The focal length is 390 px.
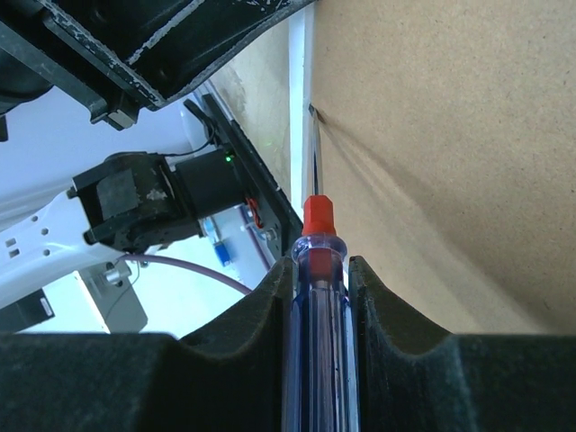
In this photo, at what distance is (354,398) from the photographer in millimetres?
106

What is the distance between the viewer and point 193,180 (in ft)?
1.284

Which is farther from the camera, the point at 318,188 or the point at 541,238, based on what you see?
the point at 318,188

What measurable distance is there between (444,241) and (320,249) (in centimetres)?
4.8

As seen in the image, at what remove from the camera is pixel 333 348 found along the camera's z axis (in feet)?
0.367

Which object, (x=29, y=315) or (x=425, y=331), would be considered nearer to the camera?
(x=425, y=331)

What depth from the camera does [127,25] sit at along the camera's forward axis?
0.504 ft

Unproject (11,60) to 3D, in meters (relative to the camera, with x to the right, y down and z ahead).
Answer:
(-0.106, -0.060, 0.161)

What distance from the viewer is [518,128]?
0.314ft

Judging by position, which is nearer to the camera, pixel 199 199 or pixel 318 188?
pixel 318 188

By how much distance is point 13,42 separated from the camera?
14.3 cm

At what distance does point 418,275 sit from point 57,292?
1315 mm

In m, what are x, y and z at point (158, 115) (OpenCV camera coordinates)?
(-0.205, -0.161, 0.651)

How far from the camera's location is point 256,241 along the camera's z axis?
0.523m

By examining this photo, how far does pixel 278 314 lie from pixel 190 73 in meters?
0.118

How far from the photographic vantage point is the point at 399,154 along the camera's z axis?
150 millimetres

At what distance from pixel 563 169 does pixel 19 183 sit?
2.360 feet
